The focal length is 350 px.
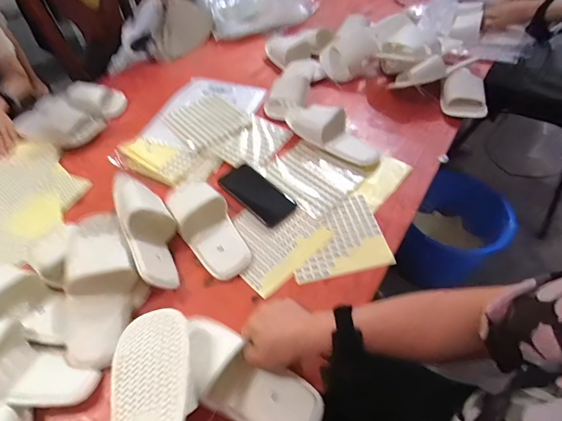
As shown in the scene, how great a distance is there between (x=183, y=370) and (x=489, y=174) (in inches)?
55.53

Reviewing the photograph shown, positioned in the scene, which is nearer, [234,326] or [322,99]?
[234,326]

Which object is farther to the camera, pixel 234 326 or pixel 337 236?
pixel 337 236

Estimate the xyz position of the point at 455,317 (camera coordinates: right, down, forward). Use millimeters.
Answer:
(201, 123, 405)

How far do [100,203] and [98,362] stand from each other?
32.8 cm

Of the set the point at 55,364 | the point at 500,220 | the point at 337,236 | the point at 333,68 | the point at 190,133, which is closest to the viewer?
the point at 55,364

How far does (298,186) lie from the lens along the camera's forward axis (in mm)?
703

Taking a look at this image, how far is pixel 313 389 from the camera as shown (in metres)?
0.459

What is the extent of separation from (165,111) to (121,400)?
653mm

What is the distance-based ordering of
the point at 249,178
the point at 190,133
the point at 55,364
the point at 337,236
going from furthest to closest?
the point at 190,133 → the point at 249,178 → the point at 337,236 → the point at 55,364

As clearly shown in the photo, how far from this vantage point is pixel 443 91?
0.788m

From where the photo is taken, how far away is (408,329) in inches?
16.68

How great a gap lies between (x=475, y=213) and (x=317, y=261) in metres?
0.680

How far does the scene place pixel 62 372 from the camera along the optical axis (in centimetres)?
47.2

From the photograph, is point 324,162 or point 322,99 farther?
point 322,99

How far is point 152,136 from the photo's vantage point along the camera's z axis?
802mm

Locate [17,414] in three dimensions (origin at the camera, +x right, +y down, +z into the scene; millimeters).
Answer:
(-323, 250, 432)

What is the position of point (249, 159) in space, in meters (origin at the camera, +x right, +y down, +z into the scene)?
(-0.067, -0.109, 0.759)

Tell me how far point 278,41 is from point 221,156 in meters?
0.490

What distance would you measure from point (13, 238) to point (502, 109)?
1225 mm

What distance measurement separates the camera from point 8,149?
0.808 metres

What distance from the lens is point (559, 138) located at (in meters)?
1.209

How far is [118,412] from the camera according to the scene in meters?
0.399
